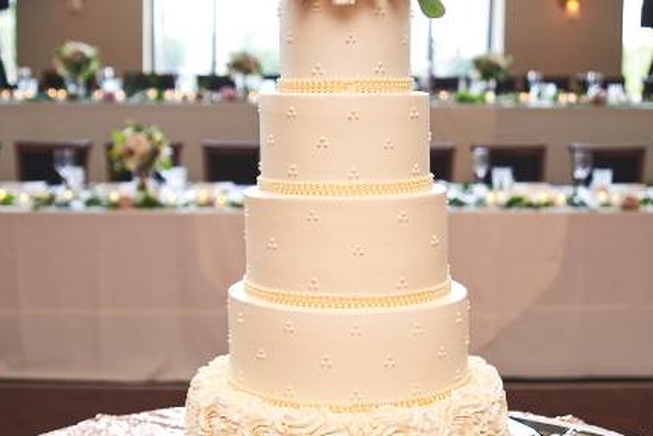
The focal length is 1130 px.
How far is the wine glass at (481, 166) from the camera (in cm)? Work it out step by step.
Opposite edges: (480, 145), (482, 183)
True size ~ 18.8 cm
Apparent size = sqrt((482 - 480)**2 + (183 - 145)**2) = 38 px
Depth = focal length * true size / apparent size = 1130 * 18.8 / 38 = 559.1 cm
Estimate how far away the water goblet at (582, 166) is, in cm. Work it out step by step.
Opposite edges: (582, 147), (582, 185)
True size ~ 19.3 cm
Apparent size = 185 - 147 = 38 px
Depth = focal length * true size / apparent size = 1130 * 19.3 / 38 = 573.9 cm
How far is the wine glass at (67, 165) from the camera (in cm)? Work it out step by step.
Opposite edges: (58, 147), (79, 188)
True size ~ 22.2 cm
Apparent size = sqrt((79 - 58)**2 + (188 - 147)**2) = 46 px
Depth = focal length * true size / apparent size = 1130 * 22.2 / 46 = 545.3 cm
